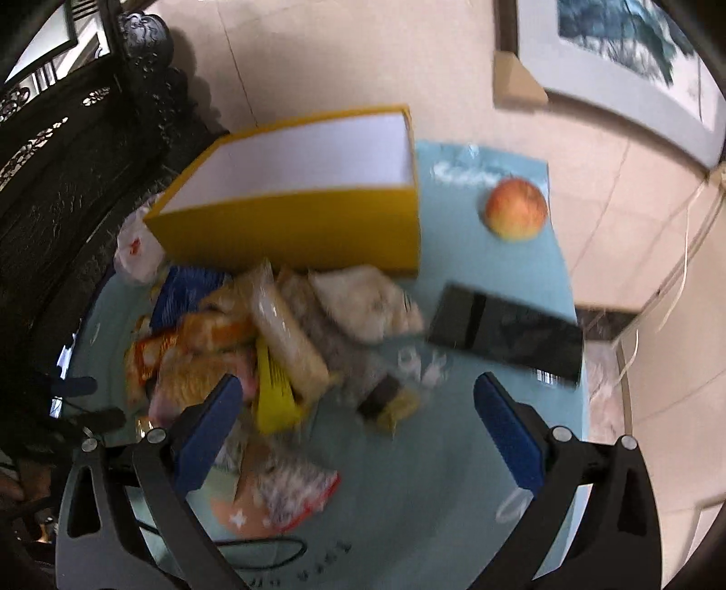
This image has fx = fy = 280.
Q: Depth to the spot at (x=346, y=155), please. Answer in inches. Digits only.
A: 15.8
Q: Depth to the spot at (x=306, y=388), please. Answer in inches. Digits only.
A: 7.6
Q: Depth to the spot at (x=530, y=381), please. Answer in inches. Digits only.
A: 8.2
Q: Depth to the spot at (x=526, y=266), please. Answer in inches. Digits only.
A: 11.1
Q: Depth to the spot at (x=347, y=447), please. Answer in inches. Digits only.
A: 8.1
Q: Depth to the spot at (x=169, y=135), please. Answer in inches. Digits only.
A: 16.5
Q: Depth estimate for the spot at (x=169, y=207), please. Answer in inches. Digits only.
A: 11.8
